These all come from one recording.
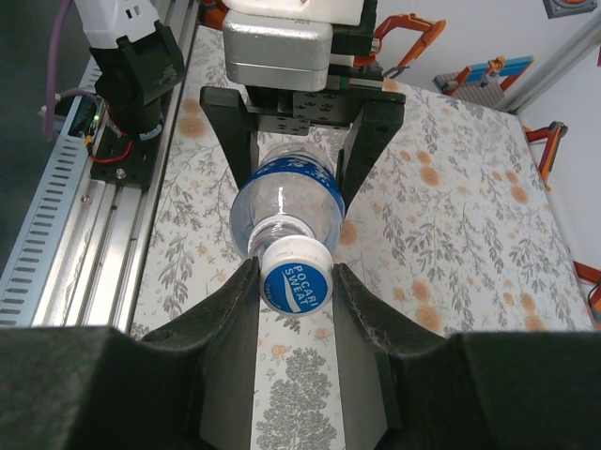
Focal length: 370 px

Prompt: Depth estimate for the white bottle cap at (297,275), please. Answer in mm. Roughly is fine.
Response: 127

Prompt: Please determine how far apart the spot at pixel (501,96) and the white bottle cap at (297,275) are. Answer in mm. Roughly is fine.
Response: 938

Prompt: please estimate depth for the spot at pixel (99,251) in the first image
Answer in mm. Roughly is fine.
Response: 423

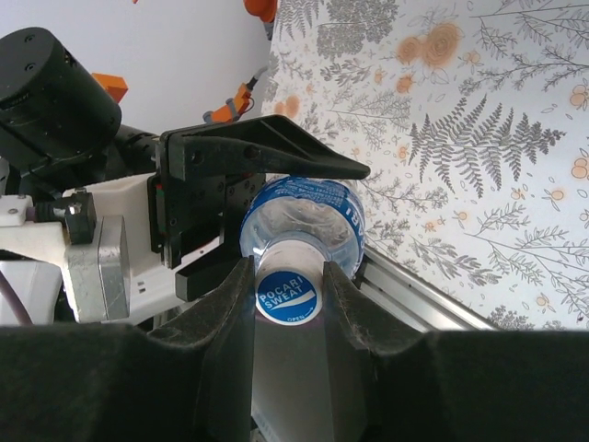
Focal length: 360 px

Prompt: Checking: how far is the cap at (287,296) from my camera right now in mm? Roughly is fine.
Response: 144

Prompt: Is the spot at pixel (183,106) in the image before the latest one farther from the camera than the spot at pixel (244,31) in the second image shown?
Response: no

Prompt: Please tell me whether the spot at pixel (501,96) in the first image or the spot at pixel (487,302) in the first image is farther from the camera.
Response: spot at pixel (501,96) in the first image

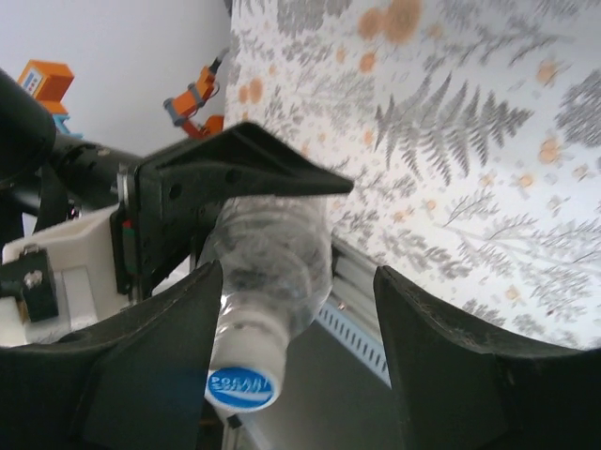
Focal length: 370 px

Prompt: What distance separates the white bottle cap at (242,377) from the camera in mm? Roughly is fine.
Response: 129

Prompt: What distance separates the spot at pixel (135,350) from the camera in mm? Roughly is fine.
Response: 72

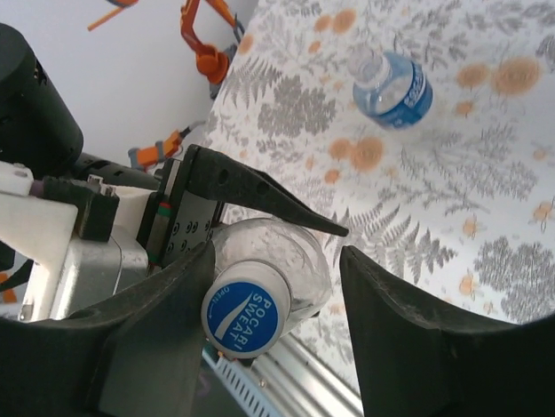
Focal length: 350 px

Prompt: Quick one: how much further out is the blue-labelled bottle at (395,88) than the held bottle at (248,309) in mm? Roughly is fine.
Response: 184

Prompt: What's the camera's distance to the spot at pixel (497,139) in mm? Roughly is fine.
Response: 352

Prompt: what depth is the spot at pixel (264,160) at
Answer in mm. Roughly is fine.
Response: 564

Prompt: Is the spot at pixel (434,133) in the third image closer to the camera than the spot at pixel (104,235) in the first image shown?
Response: yes

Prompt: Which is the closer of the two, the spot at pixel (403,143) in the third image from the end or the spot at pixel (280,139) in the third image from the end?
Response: spot at pixel (280,139) in the third image from the end

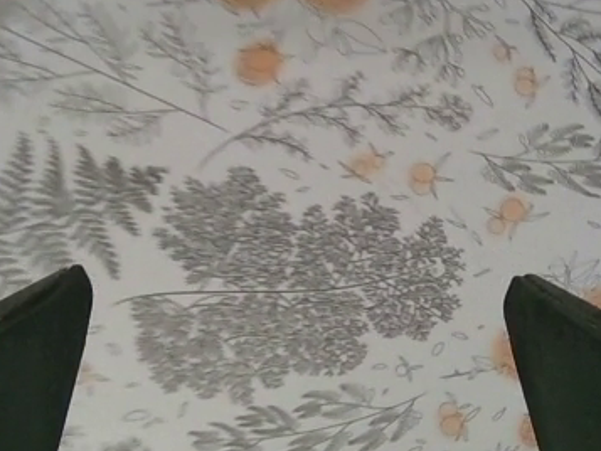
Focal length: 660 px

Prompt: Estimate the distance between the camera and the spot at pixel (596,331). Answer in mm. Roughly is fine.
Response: 105

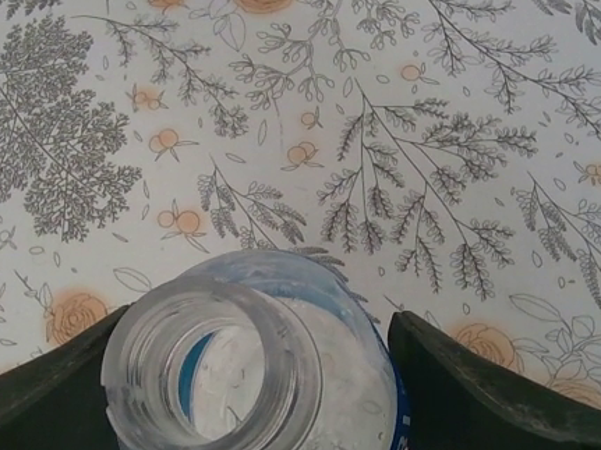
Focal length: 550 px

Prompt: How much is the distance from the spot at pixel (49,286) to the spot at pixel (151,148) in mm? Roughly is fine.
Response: 83

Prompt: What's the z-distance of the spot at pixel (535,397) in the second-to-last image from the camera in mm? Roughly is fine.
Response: 131

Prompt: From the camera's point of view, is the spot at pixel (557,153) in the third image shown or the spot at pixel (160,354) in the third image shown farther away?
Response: spot at pixel (557,153) in the third image shown

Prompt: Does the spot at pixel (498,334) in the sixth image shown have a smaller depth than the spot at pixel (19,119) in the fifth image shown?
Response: yes

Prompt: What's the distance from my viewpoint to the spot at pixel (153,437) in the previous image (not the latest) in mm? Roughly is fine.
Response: 303

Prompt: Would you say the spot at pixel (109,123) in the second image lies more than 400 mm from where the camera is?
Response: no

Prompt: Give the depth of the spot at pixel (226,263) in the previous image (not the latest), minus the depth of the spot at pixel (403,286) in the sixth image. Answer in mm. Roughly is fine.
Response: 69

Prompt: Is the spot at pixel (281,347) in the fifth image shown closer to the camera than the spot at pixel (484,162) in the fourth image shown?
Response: yes

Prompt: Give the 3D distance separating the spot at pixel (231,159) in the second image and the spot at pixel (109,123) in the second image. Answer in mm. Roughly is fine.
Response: 99

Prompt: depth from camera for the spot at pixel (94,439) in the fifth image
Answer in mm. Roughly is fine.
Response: 300

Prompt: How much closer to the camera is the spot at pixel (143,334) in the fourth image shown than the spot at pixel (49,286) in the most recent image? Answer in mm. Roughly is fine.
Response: 177

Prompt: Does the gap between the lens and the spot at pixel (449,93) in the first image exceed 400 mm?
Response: yes

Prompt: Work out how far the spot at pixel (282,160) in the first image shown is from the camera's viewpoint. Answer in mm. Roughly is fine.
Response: 194

